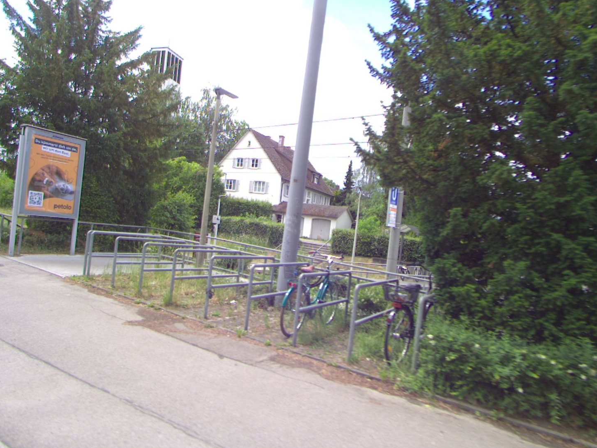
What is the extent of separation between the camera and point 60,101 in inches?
426

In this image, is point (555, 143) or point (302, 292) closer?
point (555, 143)

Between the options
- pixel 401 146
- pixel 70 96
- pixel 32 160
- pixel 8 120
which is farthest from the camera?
pixel 8 120

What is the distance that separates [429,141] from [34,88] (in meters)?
10.1

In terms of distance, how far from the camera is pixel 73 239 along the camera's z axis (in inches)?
402

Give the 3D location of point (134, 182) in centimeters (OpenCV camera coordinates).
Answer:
(-536, -132, 1305)

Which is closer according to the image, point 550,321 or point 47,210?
point 550,321

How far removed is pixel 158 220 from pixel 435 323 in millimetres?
10219

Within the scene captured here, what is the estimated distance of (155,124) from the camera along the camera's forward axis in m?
12.6

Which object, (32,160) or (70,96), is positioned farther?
(70,96)

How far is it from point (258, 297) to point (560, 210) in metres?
4.68

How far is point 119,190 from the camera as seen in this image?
38.5 ft

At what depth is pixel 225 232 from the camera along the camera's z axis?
33130 millimetres

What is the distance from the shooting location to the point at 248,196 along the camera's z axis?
4990 centimetres

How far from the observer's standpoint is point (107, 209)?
11486 mm

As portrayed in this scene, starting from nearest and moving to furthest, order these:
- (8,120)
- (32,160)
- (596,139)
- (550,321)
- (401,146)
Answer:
(596,139)
(550,321)
(401,146)
(32,160)
(8,120)

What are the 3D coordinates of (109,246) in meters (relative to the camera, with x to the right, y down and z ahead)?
(-5.44, 0.61, 11.44)

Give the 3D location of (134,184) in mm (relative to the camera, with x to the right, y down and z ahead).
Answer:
(-4994, -1165, 12163)

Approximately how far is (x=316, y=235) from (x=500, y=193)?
40.1m

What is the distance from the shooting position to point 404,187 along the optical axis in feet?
16.7

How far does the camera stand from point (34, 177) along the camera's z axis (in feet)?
30.3

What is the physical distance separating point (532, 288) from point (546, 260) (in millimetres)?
957

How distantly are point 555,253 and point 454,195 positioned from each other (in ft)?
3.97
